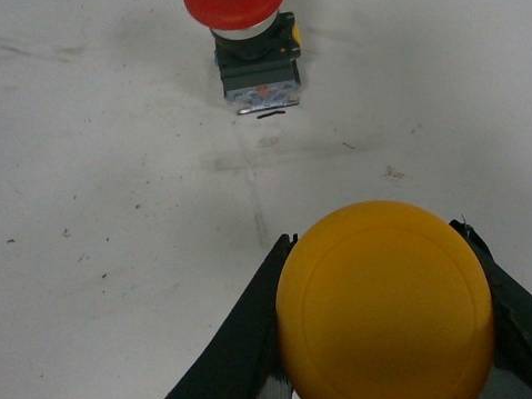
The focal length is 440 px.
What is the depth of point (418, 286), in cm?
7.3
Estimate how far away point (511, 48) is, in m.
0.23
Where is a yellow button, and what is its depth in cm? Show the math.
Position in the image: (383, 299)
Edges: (277, 301), (490, 301)
Apparent size = 490 − 277 = 213 px
Physical size ≈ 3.6 cm
Depth = focal length × physical size ÷ apparent size = 440 × 3.6 ÷ 213 = 7.4 cm
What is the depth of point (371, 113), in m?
0.22
